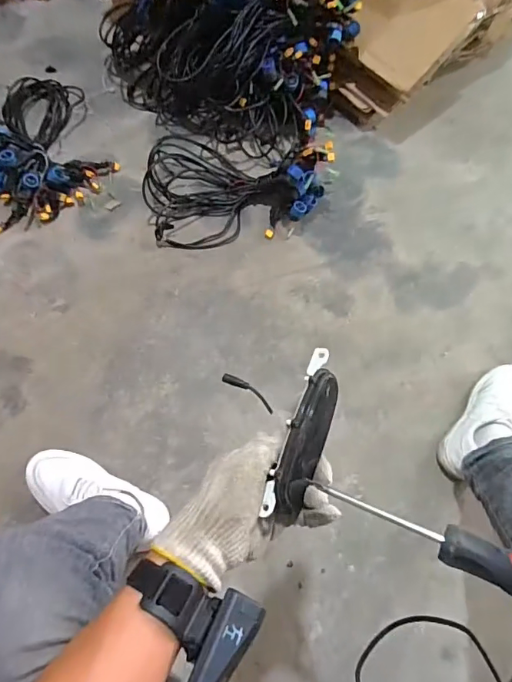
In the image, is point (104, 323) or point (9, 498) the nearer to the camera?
point (9, 498)

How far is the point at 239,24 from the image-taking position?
102.2cm

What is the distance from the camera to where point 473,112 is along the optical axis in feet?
3.840

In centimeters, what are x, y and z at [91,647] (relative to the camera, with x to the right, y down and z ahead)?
(-11.0, 20.6, 30.9)

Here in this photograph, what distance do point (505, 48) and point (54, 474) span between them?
154.0 centimetres

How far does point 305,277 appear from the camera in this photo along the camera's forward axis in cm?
102.1

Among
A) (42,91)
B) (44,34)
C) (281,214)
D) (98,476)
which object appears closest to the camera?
(98,476)

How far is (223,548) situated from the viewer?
1.197 feet

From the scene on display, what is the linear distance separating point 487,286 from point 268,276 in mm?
489

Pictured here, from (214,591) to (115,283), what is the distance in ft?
2.470

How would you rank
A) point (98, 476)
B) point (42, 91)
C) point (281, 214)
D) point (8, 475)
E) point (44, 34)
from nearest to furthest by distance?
point (98, 476)
point (8, 475)
point (281, 214)
point (42, 91)
point (44, 34)

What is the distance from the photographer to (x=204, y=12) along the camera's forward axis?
1033 mm

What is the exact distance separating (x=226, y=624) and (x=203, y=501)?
88 millimetres

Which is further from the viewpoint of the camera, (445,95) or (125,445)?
(445,95)

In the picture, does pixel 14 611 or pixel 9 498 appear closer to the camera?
pixel 14 611

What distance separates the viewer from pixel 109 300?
97.3 cm

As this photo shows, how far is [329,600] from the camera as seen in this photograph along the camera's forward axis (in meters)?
0.781

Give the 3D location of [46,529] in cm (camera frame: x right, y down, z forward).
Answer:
(-20.7, 18.6, 45.5)

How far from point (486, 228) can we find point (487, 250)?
0.066 meters

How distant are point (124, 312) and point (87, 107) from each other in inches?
23.80

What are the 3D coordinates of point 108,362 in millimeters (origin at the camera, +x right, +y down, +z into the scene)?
(-295, 42, 919)

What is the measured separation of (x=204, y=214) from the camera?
3.497ft

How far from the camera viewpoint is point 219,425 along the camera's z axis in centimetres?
88.7
